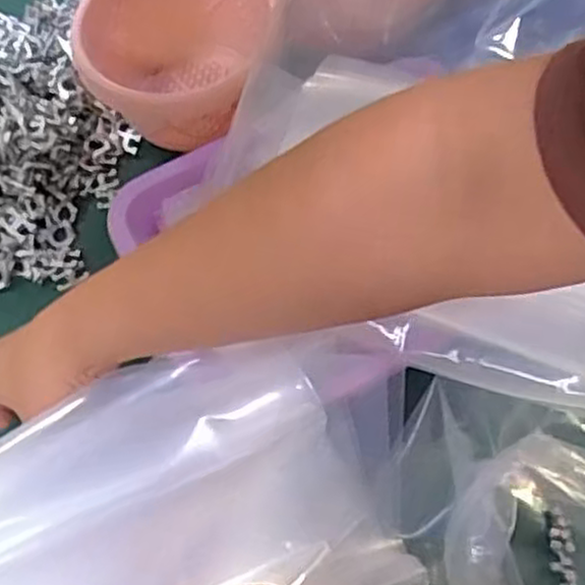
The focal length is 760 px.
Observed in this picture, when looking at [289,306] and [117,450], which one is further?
[117,450]

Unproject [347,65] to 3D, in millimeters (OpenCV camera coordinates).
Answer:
(38, -156, 513)

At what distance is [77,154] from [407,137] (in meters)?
0.368

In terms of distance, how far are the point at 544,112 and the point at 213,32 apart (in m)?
0.415

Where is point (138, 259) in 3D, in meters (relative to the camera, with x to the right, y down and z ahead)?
(-0.074, -0.016, 0.363)

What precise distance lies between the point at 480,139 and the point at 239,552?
239 mm

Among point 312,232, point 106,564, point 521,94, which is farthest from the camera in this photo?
point 106,564

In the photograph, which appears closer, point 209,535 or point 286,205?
point 286,205

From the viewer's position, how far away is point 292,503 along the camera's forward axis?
0.403 m

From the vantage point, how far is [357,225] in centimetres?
29.8

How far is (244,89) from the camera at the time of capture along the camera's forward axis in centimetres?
49.9

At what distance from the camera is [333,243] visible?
30.3cm

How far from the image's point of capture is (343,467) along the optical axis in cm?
41.4

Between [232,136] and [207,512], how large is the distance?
0.242m

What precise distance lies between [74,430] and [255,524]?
104 millimetres

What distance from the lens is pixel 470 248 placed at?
0.972 feet

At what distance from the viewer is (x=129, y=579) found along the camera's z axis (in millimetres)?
361

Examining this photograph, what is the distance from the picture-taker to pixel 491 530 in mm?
370

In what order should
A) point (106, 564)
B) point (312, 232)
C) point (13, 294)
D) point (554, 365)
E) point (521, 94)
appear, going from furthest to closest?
1. point (13, 294)
2. point (554, 365)
3. point (106, 564)
4. point (312, 232)
5. point (521, 94)

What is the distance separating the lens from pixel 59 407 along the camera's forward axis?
0.391 metres

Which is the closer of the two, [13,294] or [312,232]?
[312,232]

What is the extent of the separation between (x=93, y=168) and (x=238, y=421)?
0.283 meters

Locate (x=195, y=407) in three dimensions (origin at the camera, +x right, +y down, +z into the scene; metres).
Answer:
(-0.050, 0.059, 0.395)
